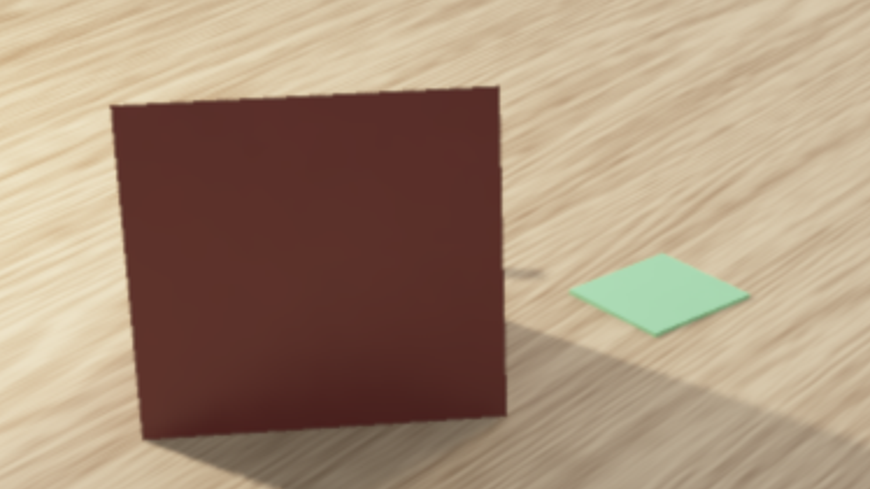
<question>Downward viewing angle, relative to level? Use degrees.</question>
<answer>25</answer>
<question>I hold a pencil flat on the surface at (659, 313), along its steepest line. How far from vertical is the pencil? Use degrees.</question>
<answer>90</answer>
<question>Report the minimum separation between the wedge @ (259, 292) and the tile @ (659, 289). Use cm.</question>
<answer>3.8</answer>
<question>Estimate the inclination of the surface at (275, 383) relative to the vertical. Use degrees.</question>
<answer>0</answer>
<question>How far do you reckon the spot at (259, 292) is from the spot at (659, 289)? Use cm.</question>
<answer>20.0</answer>
